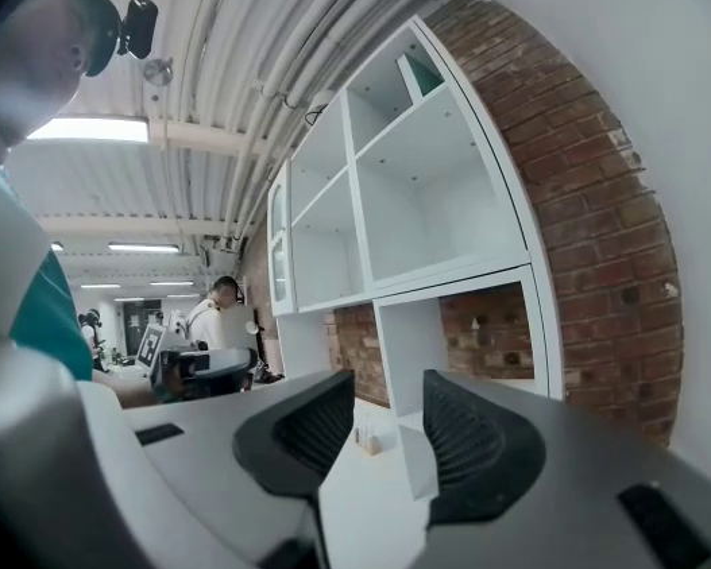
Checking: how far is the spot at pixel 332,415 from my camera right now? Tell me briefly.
Maybe 8.3 cm.
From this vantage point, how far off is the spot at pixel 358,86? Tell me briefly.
Maybe 46.6 cm.
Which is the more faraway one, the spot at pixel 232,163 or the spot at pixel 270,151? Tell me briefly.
The spot at pixel 232,163, I'd say.
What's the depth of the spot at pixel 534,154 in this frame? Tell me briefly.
It's 33.8 cm away.
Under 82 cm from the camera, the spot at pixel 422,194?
Yes
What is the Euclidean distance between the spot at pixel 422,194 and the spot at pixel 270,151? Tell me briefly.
That's roughly 146.0 cm.
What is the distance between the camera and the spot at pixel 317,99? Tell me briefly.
Depth: 74.8 cm.
